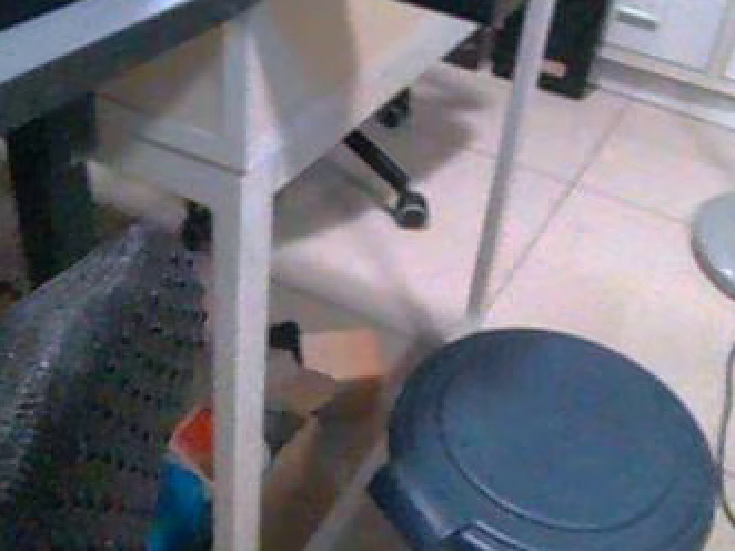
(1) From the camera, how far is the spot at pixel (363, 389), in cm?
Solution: Approx. 102.5cm
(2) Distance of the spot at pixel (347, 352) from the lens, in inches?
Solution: Approx. 41.6in
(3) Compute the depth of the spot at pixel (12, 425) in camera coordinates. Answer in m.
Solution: Approx. 0.065m
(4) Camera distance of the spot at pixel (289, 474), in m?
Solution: Approx. 0.864m
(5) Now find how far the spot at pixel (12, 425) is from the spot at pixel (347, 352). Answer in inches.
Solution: Approx. 39.2in
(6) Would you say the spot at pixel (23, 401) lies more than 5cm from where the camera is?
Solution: Yes
